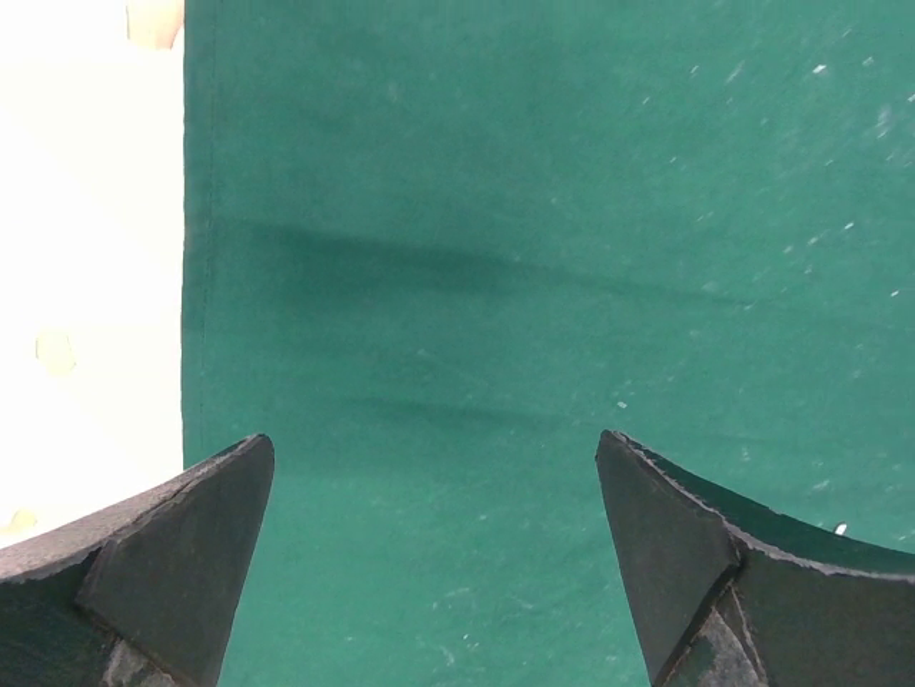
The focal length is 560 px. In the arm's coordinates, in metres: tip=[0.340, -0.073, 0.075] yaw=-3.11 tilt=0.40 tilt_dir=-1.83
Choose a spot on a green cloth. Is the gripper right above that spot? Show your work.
Green cloth: pixel (493, 232)
Going straight down, the gripper lands at: (422, 345)
Offset right in the picture ≈ 0.024 m
Offset up in the picture ≈ 0.040 m
Picture right, in the arm's axes = (cos(yaw), sin(yaw)) = (cos(-3.11), sin(-3.11)) = (-1.000, -0.032)
Picture up, in the arm's axes = (-sin(yaw), cos(yaw)) = (0.032, -1.000)
Move = offset right * picture right + offset up * picture up = 0.024 * (-1.000, -0.032) + 0.040 * (0.032, -1.000) = (-0.023, -0.041) m
New position = tip + move = (0.340, -0.073) + (-0.023, -0.041) = (0.317, -0.114) m
Length of the move = sqrt((-0.023)^2 + (-0.041)^2) = 0.047 m
Lined up (within 0.02 m)? 0.047 >= 0.02, so no
